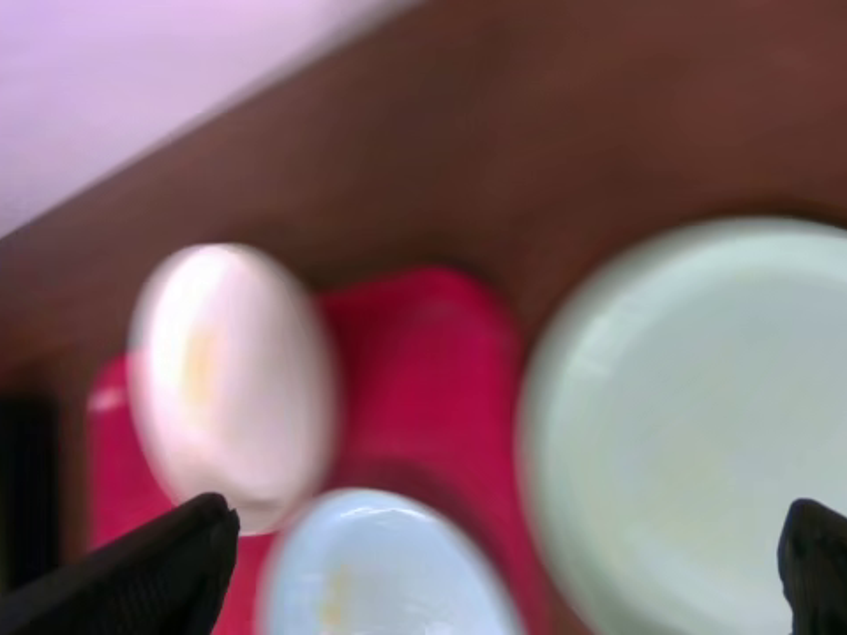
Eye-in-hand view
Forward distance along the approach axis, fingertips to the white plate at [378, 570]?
Something like 16.3 cm.
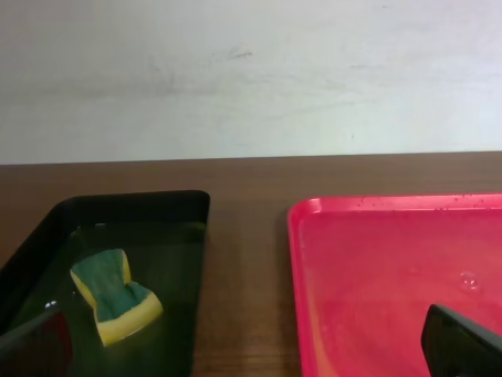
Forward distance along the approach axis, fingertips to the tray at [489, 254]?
Something like 23.4 cm.
